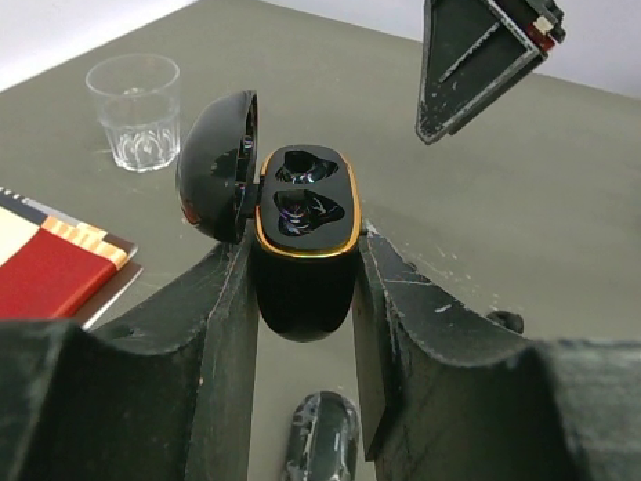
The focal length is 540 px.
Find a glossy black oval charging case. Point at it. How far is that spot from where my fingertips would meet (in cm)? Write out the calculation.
Where the fingertips would meet: at (306, 232), depth ≈ 14.9 cm
Glossy black oval charging case: at (303, 206), depth ≈ 12.3 cm
Ahead = object depth - fingertip depth = 12.3 - 14.9 = -2.6 cm
Right of the fingertips ≈ -0.1 cm
Down from the fingertips ≈ -0.9 cm
Distance = sqrt(ahead^2 + right^2 + down^2) = sqrt((-2.6)^2 + (-0.1)^2 + (-0.9)^2) = 2.8 cm
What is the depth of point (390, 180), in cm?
52.5
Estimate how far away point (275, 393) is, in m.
0.346
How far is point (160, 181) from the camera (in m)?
0.514
